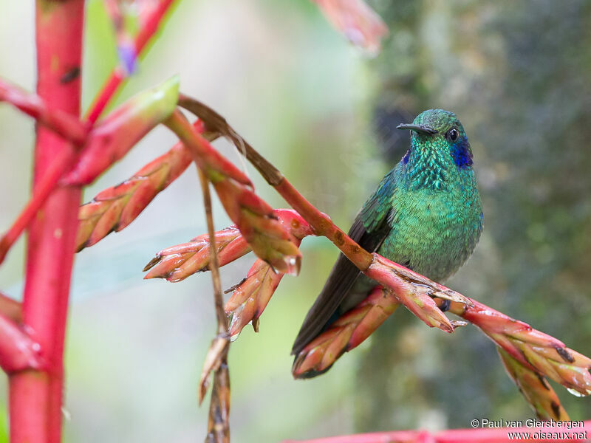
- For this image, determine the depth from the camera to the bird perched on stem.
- 0.260 metres
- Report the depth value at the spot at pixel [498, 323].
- 0.189 metres
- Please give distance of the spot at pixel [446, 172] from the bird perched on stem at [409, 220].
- 0.023 metres
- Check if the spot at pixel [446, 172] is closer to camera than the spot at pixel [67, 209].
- Nope
